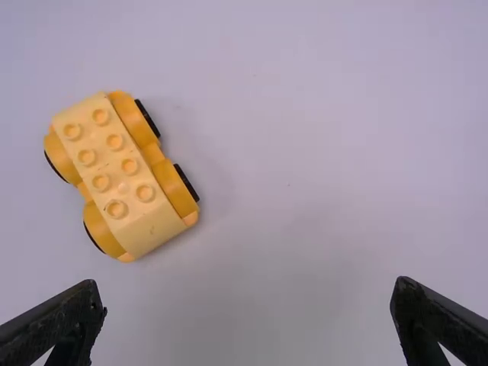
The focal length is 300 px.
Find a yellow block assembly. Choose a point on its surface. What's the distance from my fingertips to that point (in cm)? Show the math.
Where the fingertips would meet: at (247, 296), depth ≈ 9.5 cm
Yellow block assembly: at (102, 145), depth ≈ 15.3 cm
Ahead = object depth − fingertip depth = 15.3 − 9.5 = 5.8 cm
Right of the fingertips ≈ -7.4 cm
Down from the fingertips ≈ -5.6 cm
Straight-line distance = √(ahead² + right² + down²) = √(5.8² + (-7.4)² + (-5.6)²) = 10.9 cm
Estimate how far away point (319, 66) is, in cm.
21.7
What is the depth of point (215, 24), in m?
0.216
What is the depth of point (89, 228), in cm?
15.6
